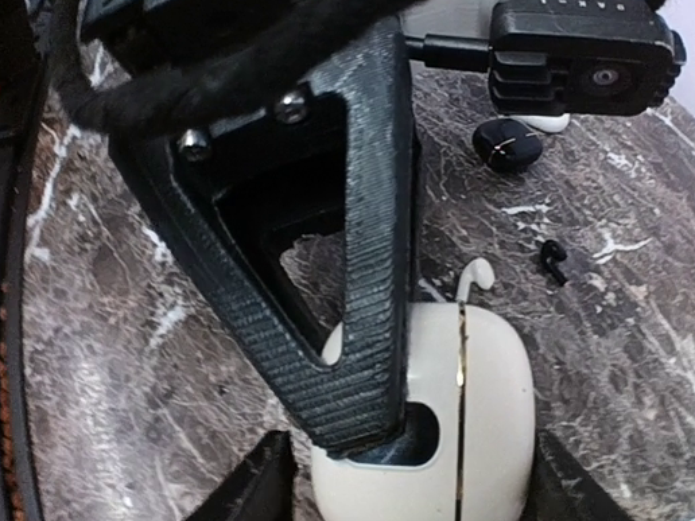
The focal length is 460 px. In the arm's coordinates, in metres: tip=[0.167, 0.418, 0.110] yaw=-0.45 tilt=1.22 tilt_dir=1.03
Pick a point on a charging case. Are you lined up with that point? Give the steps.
Charging case: at (451, 435)
Going straight down, the gripper lands at: (407, 455)
Offset right in the image ~ 0.003 m
Offset up in the image ~ -0.002 m
Image right, in the arm's axes = (cos(yaw), sin(yaw)) = (cos(-0.45), sin(-0.45)) = (0.900, -0.435)
Image up, in the arm's axes = (-sin(yaw), cos(yaw)) = (0.435, 0.900)
Move = offset right * image right + offset up * image up = 0.003 * (0.900, -0.435) + (-0.002) * (0.435, 0.900) = (0.002, -0.003) m
Goal = tip + move = (0.167, 0.418) + (0.002, -0.003) = (0.169, 0.415) m
Distance to move = sqrt(0.002**2 + (-0.003)**2) = 0.004 m
Lined up (within 0.02 m)? 0.004 < 0.02, so yes
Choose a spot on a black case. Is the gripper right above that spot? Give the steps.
Black case: at (509, 144)
Going straight down, the gripper lands at: (407, 455)
Offset right in the image ~ 0.094 m
Offset up in the image ~ 0.237 m
Image right, in the arm's axes = (cos(yaw), sin(yaw)) = (cos(-0.45), sin(-0.45)) = (0.900, -0.435)
Image up, in the arm's axes = (-sin(yaw), cos(yaw)) = (0.435, 0.900)
Move = offset right * image right + offset up * image up = 0.094 * (0.900, -0.435) + 0.237 * (0.435, 0.900) = (0.188, 0.172) m
Goal = tip + move = (0.167, 0.418) + (0.188, 0.172) = (0.355, 0.590) m
Distance to move = sqrt(0.188**2 + 0.172**2) = 0.255 m
Lined up (within 0.02 m)? 0.255 >= 0.02, so no
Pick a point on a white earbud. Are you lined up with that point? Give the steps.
White earbud: at (476, 278)
Going straight down, the gripper lands at: (407, 455)
Offset right in the image ~ 0.062 m
Offset up in the image ~ 0.124 m
Image right, in the arm's axes = (cos(yaw), sin(yaw)) = (cos(-0.45), sin(-0.45)) = (0.900, -0.435)
Image up, in the arm's axes = (-sin(yaw), cos(yaw)) = (0.435, 0.900)
Move = offset right * image right + offset up * image up = 0.062 * (0.900, -0.435) + 0.124 * (0.435, 0.900) = (0.110, 0.085) m
Goal = tip + move = (0.167, 0.418) + (0.110, 0.085) = (0.277, 0.503) m
Distance to move = sqrt(0.110**2 + 0.085**2) = 0.139 m
Lined up (within 0.02 m)? 0.139 >= 0.02, so no
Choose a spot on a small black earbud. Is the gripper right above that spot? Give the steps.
Small black earbud: at (552, 260)
Going straight down, the gripper lands at: (407, 455)
Offset right in the image ~ 0.117 m
Offset up in the image ~ 0.148 m
Image right, in the arm's axes = (cos(yaw), sin(yaw)) = (cos(-0.45), sin(-0.45)) = (0.900, -0.435)
Image up, in the arm's axes = (-sin(yaw), cos(yaw)) = (0.435, 0.900)
Move = offset right * image right + offset up * image up = 0.117 * (0.900, -0.435) + 0.148 * (0.435, 0.900) = (0.170, 0.082) m
Goal = tip + move = (0.167, 0.418) + (0.170, 0.082) = (0.337, 0.500) m
Distance to move = sqrt(0.170**2 + 0.082**2) = 0.189 m
Lined up (within 0.02 m)? 0.189 >= 0.02, so no
